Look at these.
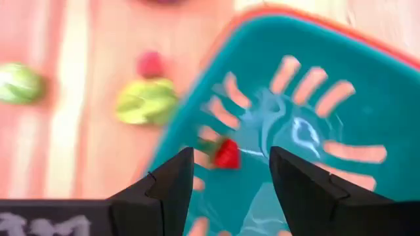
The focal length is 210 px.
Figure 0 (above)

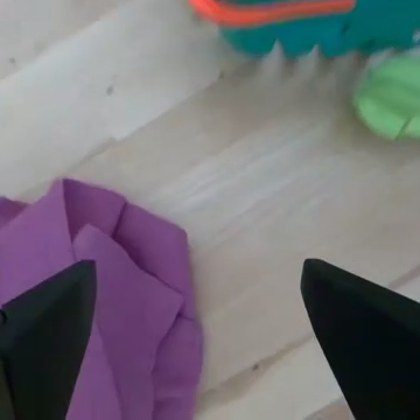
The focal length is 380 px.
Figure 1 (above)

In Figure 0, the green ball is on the left.
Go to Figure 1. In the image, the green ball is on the right.
